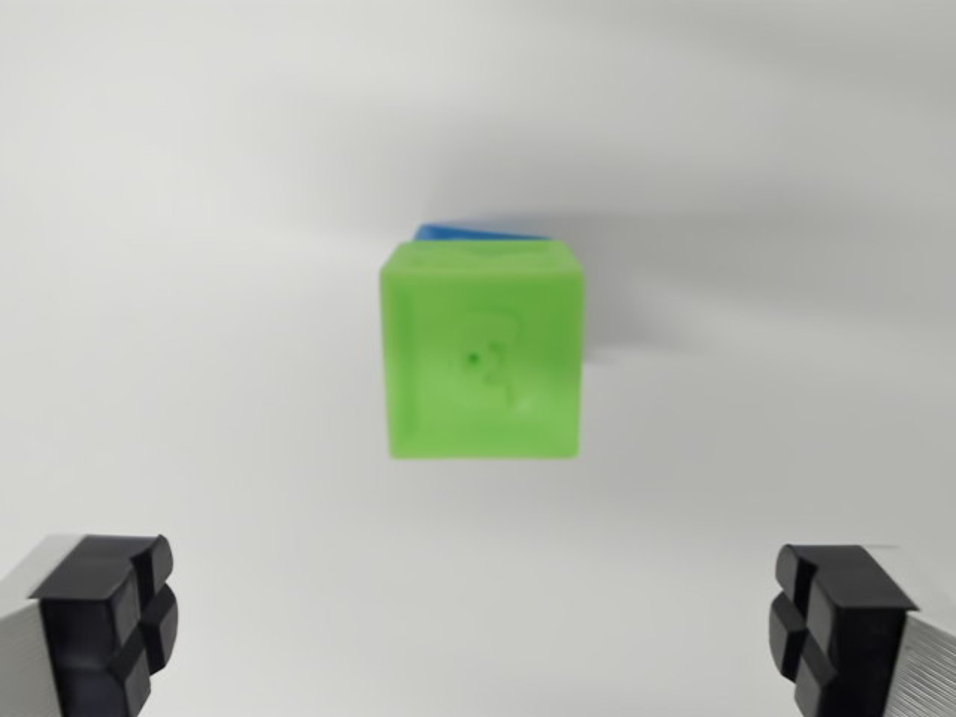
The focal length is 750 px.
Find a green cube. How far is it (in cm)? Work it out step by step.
Location: (483, 317)
Endpoints: (384, 348), (581, 348)
Size in the image = 581 - 384 = 197 px
True size: about 5.3 cm
Depth = focal length * true size / size in the image = 750 * 5.3 / 197 = 20.2 cm
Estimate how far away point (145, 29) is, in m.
0.279
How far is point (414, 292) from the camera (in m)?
0.201
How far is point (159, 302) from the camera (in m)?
0.308
